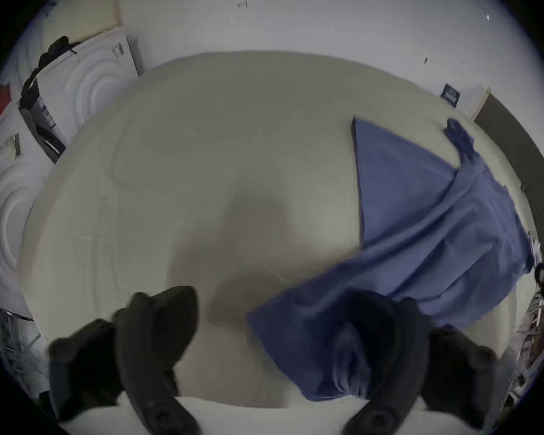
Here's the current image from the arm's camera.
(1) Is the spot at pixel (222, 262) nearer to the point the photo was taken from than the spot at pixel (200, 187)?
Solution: Yes
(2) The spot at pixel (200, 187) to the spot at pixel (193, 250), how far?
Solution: 6.2 centimeters
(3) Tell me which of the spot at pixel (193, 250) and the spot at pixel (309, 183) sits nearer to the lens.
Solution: The spot at pixel (193, 250)
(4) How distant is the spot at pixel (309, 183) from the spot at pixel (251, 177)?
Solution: 5.5 centimeters
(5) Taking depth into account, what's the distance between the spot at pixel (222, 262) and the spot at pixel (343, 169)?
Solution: 14.5 centimeters
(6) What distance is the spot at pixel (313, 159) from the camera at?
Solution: 17.1 centimeters
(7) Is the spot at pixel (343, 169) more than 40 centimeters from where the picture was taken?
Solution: No
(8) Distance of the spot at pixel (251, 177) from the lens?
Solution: 16.0 centimeters
